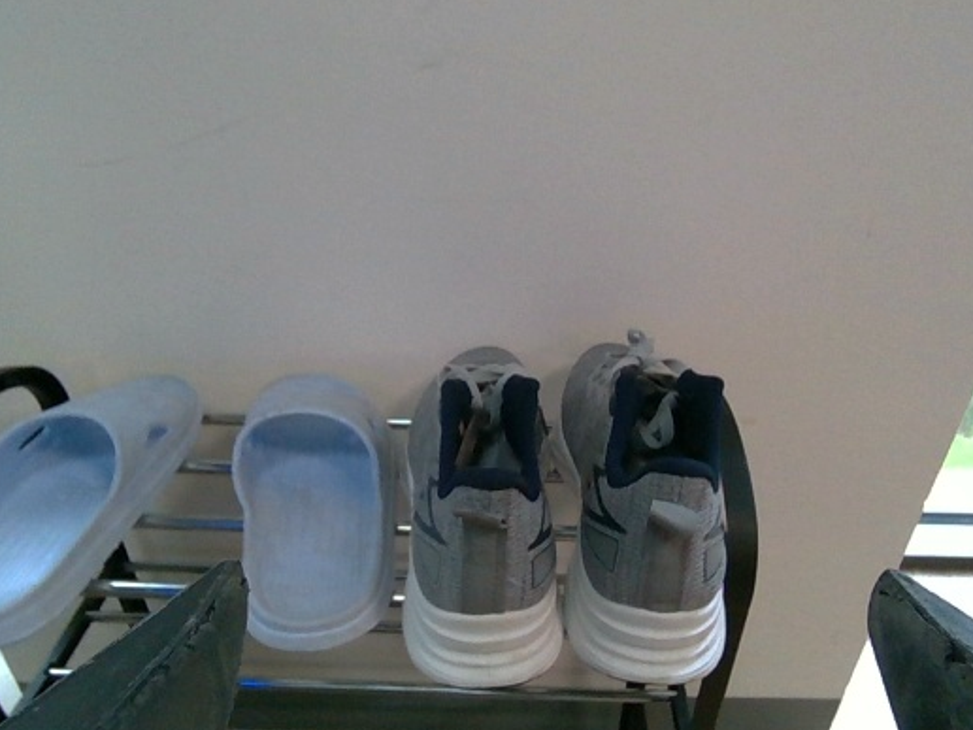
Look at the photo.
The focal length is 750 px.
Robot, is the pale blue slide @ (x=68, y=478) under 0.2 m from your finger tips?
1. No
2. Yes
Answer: 1. No
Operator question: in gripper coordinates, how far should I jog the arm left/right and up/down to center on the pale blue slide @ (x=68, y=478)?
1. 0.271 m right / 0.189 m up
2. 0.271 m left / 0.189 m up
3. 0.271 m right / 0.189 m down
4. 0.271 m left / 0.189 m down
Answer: 4. 0.271 m left / 0.189 m down
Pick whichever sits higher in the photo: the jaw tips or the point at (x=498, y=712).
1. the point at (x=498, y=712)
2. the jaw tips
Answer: 2. the jaw tips
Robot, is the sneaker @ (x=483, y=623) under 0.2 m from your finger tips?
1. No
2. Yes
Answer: 1. No
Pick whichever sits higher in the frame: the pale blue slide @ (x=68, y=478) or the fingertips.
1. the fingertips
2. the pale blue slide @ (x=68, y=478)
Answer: 2. the pale blue slide @ (x=68, y=478)
